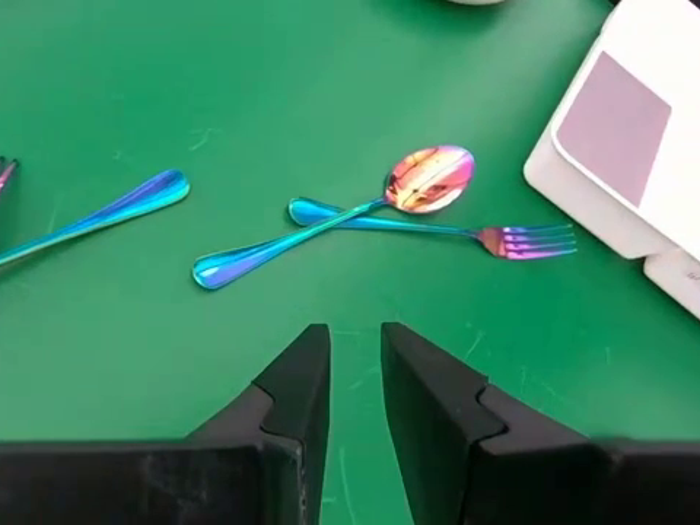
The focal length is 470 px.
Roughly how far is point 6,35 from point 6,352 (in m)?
0.191

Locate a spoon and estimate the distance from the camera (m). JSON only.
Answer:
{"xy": [347, 218], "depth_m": 0.305}

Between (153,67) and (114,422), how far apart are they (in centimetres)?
21.8

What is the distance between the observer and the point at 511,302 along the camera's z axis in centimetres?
33.4

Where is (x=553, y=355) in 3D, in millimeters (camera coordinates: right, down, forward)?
(138, 63, 331)

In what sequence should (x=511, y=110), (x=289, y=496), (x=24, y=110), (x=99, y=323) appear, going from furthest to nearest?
1. (x=511, y=110)
2. (x=24, y=110)
3. (x=99, y=323)
4. (x=289, y=496)

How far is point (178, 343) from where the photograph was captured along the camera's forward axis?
0.241m

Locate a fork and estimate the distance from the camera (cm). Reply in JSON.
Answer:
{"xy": [503, 241], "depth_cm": 34.7}

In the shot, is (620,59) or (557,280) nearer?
(557,280)

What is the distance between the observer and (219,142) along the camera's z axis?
0.965ft

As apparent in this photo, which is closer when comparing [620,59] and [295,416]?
[295,416]

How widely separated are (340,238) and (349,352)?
73 millimetres

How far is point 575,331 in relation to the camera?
1.136 feet

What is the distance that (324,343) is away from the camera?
0.092m

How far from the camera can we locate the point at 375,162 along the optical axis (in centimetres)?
33.5

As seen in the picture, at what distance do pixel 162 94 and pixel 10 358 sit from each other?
0.178 m

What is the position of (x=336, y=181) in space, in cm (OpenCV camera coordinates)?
(-1.0, -5.4, 31.6)

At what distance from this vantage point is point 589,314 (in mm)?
358

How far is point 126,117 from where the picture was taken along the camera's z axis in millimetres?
276
